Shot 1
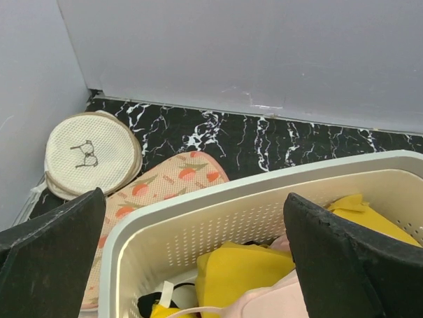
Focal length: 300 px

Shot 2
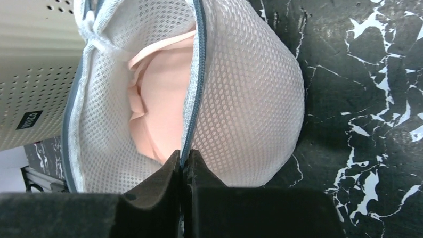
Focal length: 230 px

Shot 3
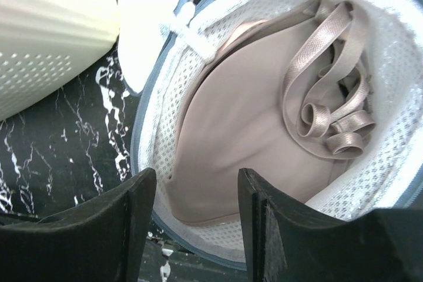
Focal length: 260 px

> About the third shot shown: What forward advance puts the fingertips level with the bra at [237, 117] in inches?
about 1.5 inches
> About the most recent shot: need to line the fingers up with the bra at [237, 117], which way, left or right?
right
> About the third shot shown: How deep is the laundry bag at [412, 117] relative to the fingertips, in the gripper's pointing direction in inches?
about 0.4 inches
